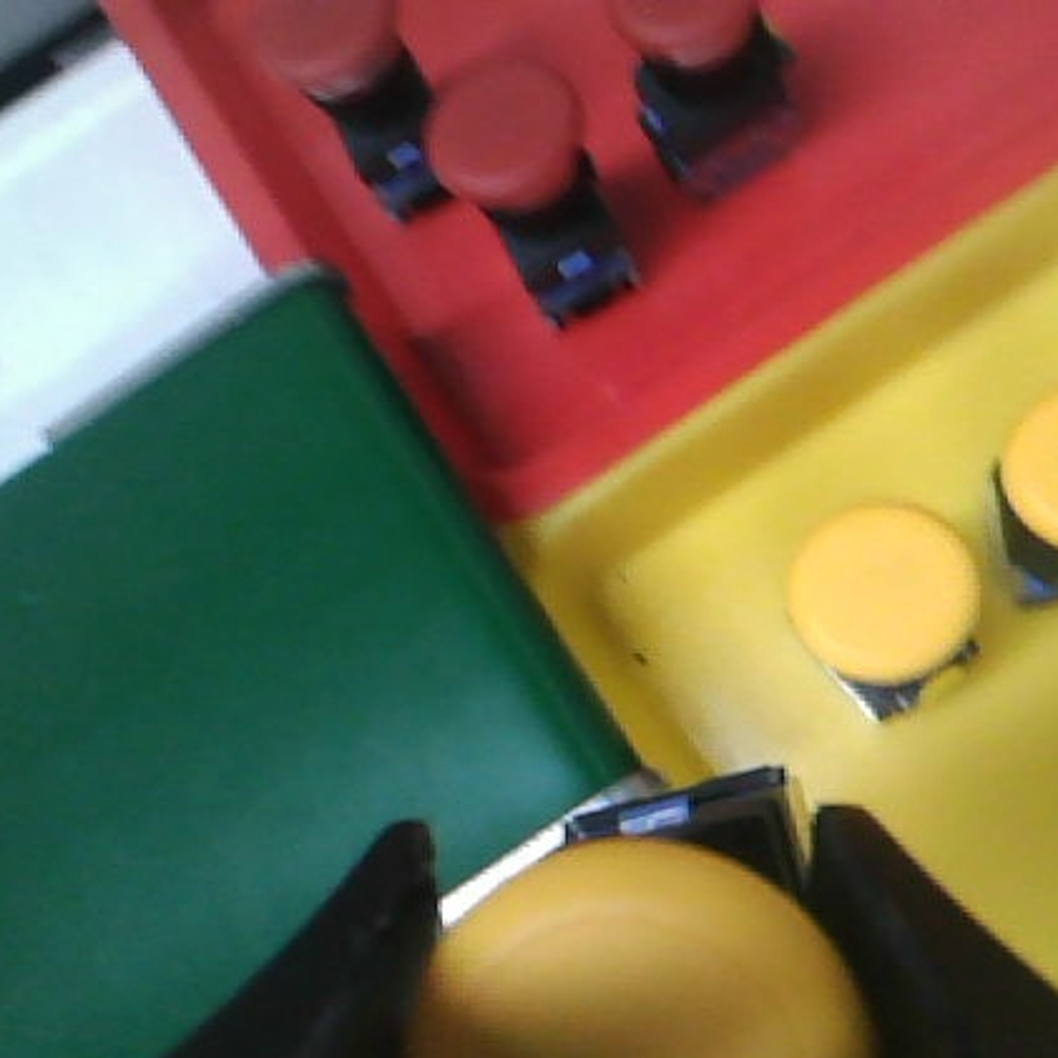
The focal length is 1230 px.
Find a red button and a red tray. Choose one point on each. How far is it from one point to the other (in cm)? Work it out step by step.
Red button: at (506, 124), depth ≈ 29.1 cm
Red tray: at (941, 101), depth ≈ 35.1 cm
Gap across the image ≈ 12.1 cm
Depth gap = 35.1 − 29.1 = 6.0 cm
Distance = √(gap across the image² + depth gap²) = √(12.1² + 6.0²) = 13.5 cm
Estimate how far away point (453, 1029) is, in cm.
8.9
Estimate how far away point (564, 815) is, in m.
0.255
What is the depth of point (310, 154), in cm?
39.0
